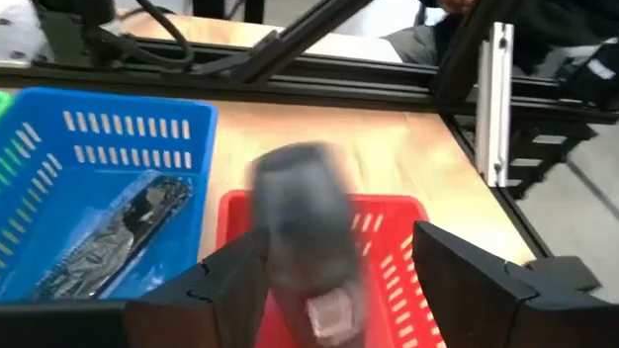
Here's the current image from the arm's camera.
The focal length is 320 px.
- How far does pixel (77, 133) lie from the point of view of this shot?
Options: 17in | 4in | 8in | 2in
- 8in
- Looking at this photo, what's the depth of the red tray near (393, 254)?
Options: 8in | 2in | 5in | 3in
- 8in
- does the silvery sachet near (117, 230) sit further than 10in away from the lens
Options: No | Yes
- No
